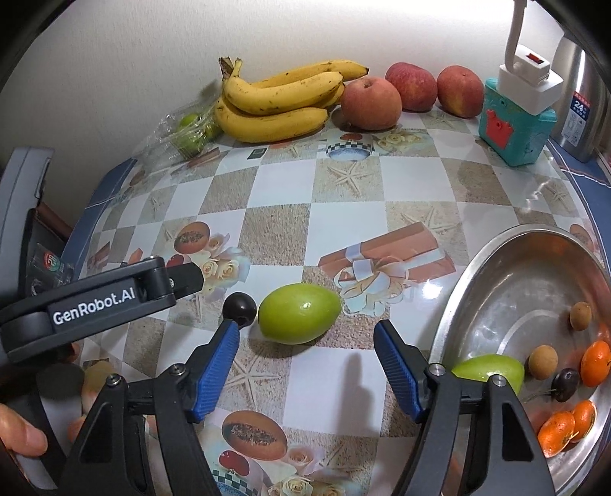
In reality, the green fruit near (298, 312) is 5.1cm wide.
